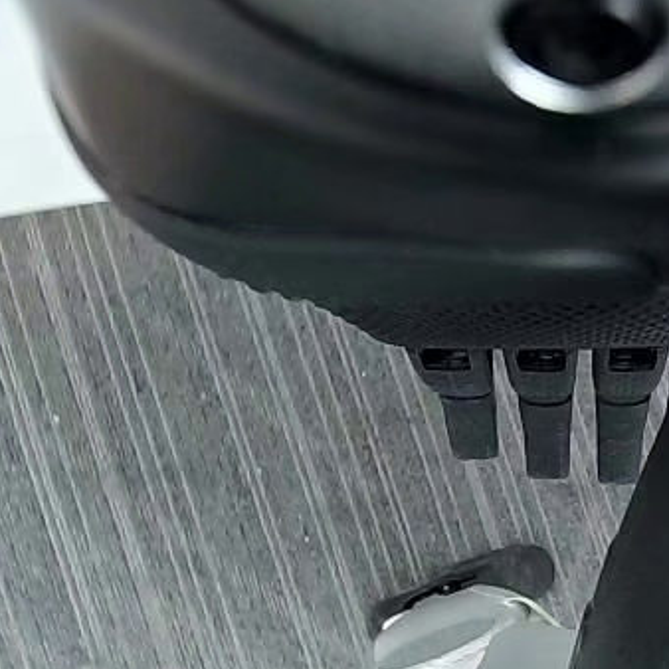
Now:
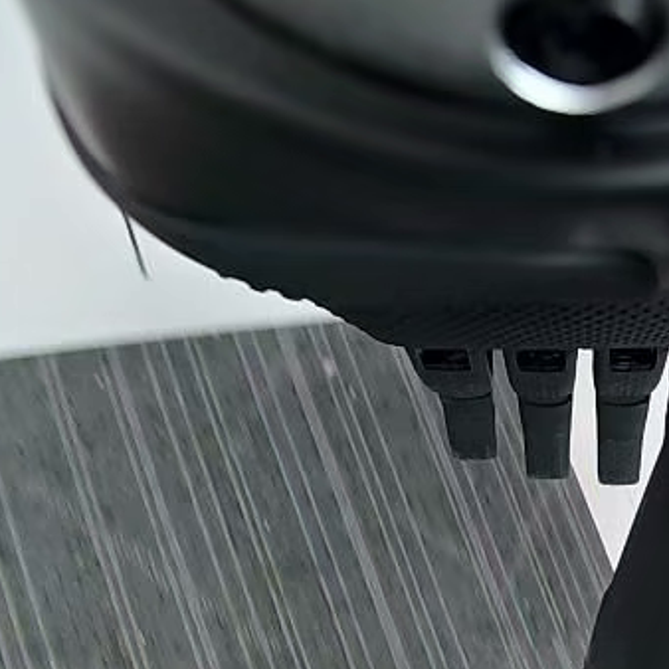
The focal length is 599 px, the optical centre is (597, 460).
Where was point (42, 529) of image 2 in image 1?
[167, 369]
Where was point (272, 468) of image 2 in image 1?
hidden
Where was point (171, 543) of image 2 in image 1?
[278, 389]
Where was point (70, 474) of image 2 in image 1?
[187, 319]
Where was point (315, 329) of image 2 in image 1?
hidden
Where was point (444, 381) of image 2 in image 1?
on the gripper
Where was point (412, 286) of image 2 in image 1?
on the gripper
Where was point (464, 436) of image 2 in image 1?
on the gripper
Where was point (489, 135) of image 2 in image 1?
on the gripper
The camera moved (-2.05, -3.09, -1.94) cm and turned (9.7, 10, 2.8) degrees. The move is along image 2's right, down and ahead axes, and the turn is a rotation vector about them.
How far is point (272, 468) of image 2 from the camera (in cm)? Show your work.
In image 1: hidden, so can't triangulate
Depth ~ 55.5 cm
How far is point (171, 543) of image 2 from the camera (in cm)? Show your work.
In image 1: (278, 389)
Lens distortion: small
Without the rotation = (278, 389) rotated by (-9.7, -10, -2.8) degrees = (129, 509)
Shift in x = 129 - 171 = -42 px
Pixels from centre = 129 - 597 = -468 px
Depth = (focal length * move right - pixels from centre * move ahead) / shift = (599 * (-2.05) - (-468) * (-1.94)) / (-42) = (-1227.95 - 907.92) / (-42) = -2135.87 / (-42) = 50.9 cm
